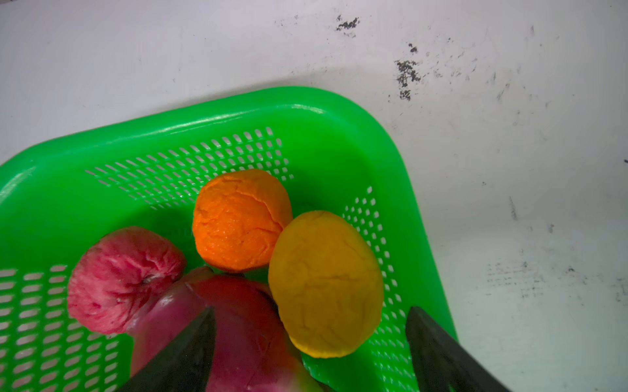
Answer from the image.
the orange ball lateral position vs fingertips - Left by 4.5 centimeters.
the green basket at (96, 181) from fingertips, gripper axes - Left by 15.4 centimeters, up by 2.5 centimeters and forward by 7.9 centimeters.
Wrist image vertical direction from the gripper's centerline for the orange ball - Up.
